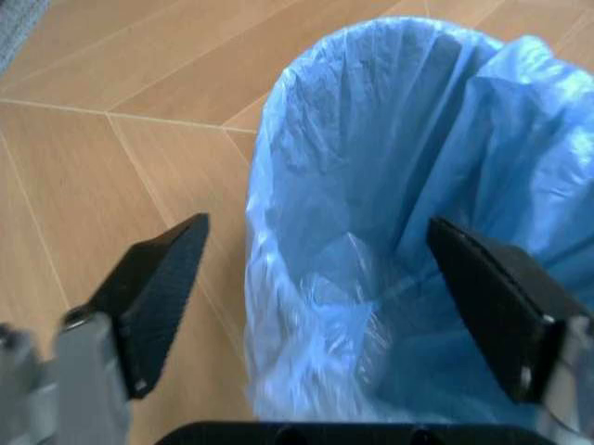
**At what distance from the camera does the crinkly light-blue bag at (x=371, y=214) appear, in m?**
0.351

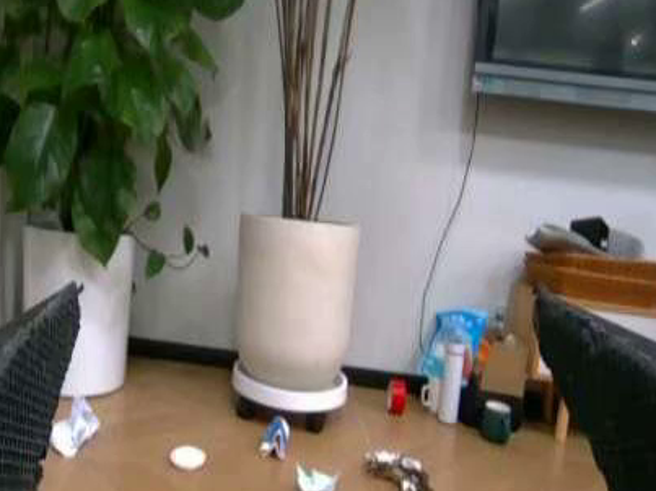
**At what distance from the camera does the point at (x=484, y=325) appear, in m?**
2.045

